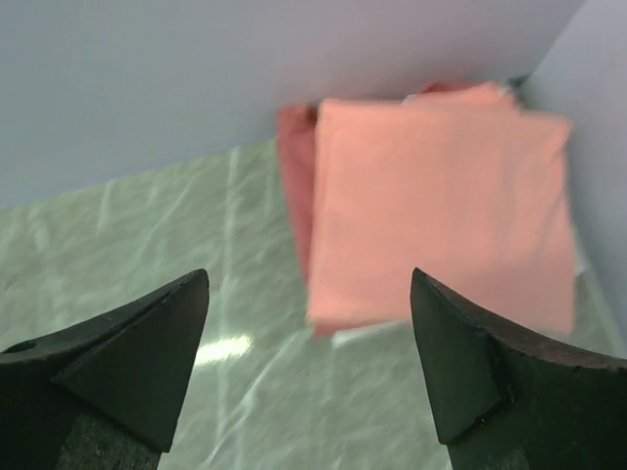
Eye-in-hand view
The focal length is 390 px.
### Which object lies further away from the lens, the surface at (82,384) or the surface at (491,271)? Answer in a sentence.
From the camera's viewpoint, the farther of the surface at (82,384) and the surface at (491,271) is the surface at (491,271).

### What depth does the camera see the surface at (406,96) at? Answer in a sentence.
By my estimate, the surface at (406,96) is 43.1cm from the camera.

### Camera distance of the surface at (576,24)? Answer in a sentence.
Relative to the camera, the surface at (576,24) sits at a depth of 36.6cm.

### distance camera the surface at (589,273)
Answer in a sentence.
The surface at (589,273) is at a depth of 39.9cm.

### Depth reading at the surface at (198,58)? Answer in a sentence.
The camera sees the surface at (198,58) at a depth of 29.9cm.

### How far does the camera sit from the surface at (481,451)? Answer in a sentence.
The distance between the lens and the surface at (481,451) is 8.3cm.

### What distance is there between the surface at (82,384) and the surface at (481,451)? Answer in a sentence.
As the crow flies, the surface at (82,384) to the surface at (481,451) is 8.3cm.

